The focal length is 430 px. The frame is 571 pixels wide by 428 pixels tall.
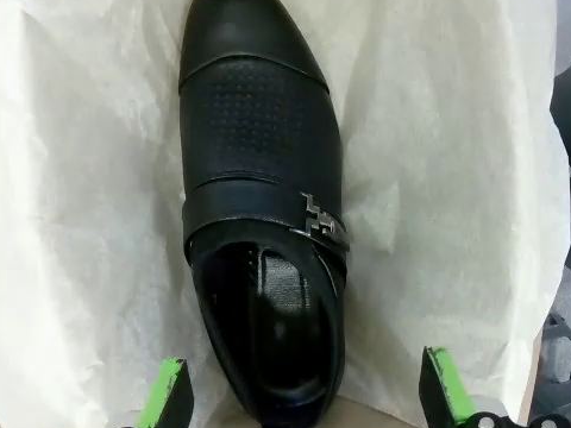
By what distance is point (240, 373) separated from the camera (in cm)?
20.1

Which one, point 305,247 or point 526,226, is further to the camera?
point 305,247

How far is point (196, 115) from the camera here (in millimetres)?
201

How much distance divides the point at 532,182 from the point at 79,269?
188mm

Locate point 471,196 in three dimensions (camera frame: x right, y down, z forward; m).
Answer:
(0.074, -0.007, 0.162)

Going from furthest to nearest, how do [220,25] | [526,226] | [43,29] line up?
1. [220,25]
2. [43,29]
3. [526,226]

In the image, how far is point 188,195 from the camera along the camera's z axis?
0.632 feet

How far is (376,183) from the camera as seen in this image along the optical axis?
22.4 centimetres

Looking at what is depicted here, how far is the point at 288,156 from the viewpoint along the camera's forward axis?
0.193 meters

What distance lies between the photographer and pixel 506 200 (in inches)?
5.64

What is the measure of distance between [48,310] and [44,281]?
0.53 inches

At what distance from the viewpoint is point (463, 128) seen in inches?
6.45

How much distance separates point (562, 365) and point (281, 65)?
1.381 m

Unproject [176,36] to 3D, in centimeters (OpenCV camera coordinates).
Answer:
(-6.3, -10.5, 23.6)

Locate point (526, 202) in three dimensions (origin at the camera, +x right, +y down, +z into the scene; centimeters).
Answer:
(8.4, -0.4, 13.6)

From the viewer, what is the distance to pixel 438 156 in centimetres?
18.1

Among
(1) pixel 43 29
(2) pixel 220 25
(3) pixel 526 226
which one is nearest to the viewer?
(3) pixel 526 226

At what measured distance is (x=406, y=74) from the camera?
19.5cm

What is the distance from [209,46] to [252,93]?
3.8 cm

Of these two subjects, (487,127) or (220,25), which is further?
(220,25)

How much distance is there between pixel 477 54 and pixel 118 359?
0.206m

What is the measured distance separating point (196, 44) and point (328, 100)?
7.6cm

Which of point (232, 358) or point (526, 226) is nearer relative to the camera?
point (526, 226)
